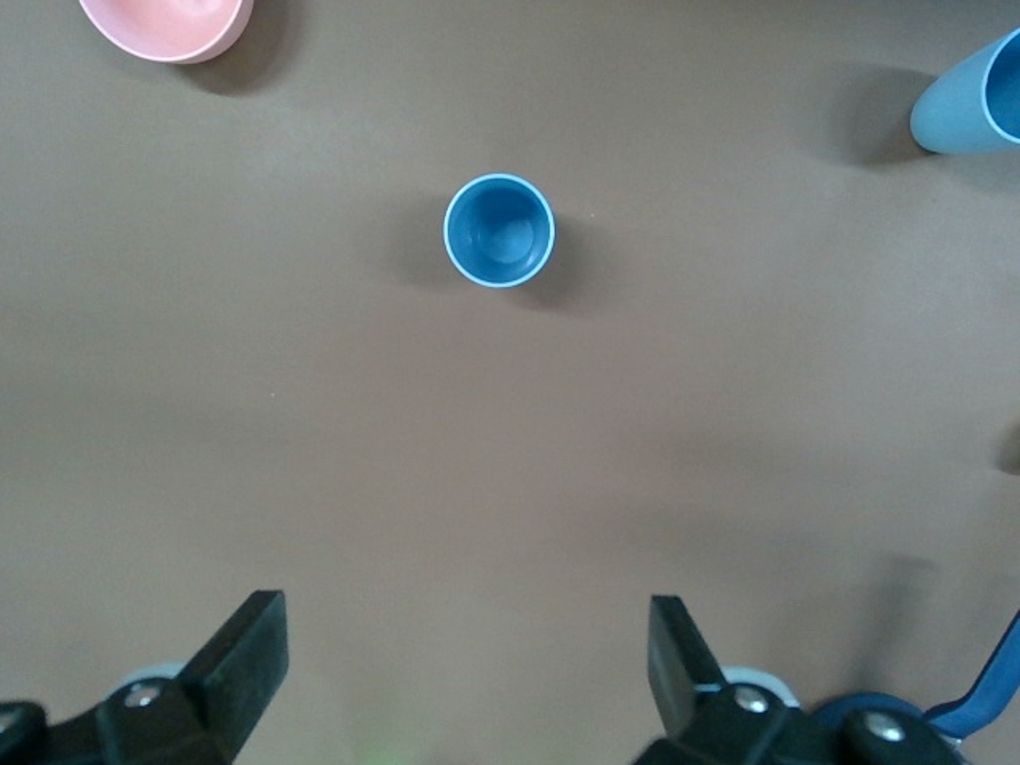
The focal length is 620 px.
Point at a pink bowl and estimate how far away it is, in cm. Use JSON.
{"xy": [168, 24], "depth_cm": 50.2}
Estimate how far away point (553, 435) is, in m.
0.58
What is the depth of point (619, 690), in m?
0.63
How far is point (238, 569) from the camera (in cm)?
62.2
